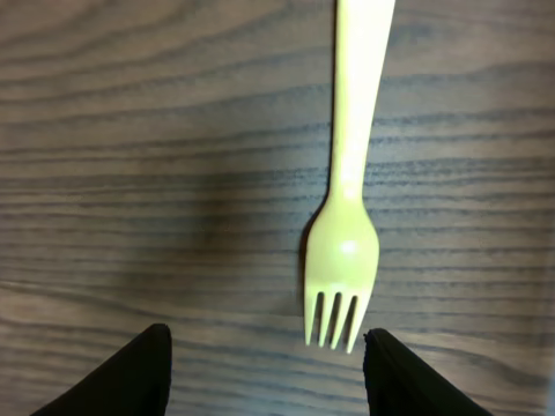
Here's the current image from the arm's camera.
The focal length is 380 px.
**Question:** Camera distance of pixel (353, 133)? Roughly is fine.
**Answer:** 0.14 m.

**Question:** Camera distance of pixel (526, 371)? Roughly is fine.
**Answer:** 0.15 m.

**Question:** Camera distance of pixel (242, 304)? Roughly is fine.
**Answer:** 0.14 m.

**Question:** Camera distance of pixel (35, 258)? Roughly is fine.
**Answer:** 0.14 m.

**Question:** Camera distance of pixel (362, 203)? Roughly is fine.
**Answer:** 0.14 m.

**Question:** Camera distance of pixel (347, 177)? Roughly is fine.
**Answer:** 0.14 m.

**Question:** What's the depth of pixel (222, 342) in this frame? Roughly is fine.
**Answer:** 0.14 m.

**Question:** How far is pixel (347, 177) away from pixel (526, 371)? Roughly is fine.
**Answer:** 0.11 m.

